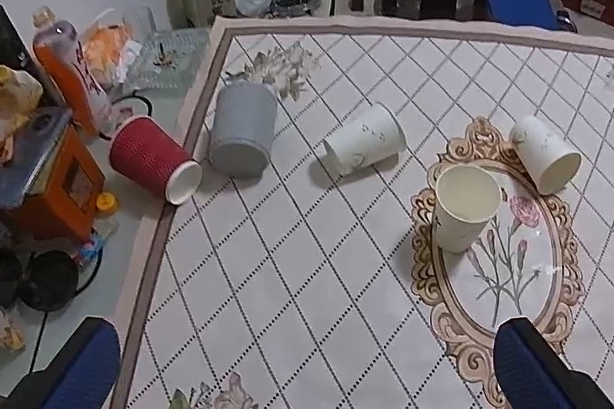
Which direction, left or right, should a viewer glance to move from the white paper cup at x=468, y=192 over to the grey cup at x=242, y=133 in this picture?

Left.

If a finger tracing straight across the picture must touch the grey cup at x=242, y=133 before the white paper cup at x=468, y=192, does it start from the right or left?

Left.

